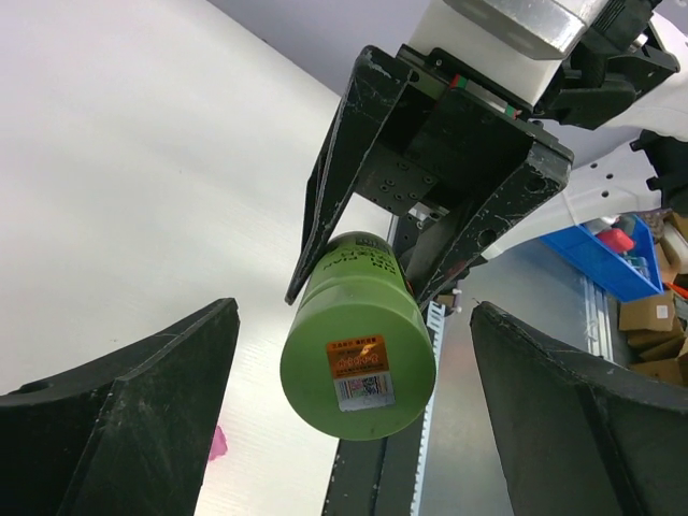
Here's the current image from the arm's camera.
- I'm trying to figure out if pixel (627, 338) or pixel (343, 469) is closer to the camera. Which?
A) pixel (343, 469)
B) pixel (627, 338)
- A) pixel (343, 469)
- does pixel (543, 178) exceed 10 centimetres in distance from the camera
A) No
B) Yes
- B) Yes
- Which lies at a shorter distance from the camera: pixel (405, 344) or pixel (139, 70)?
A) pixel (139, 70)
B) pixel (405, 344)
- B) pixel (405, 344)
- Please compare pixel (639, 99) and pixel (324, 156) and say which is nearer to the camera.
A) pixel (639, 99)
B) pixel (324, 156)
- B) pixel (324, 156)
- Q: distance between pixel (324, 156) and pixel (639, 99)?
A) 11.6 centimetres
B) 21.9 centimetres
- B) 21.9 centimetres
